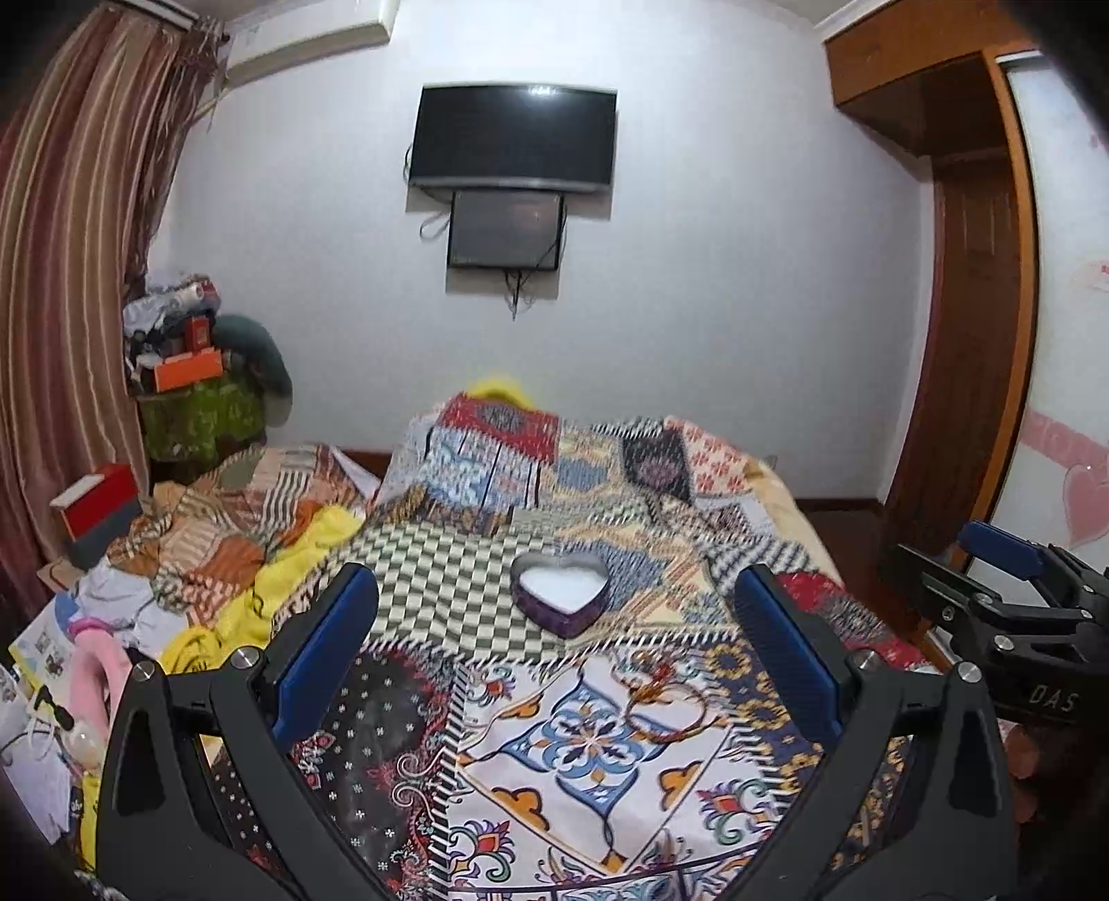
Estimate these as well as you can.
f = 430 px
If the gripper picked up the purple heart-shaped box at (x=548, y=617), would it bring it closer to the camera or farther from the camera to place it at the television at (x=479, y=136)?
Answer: farther
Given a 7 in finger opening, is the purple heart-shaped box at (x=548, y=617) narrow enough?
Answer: yep
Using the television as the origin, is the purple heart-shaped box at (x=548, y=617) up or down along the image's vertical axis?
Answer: down
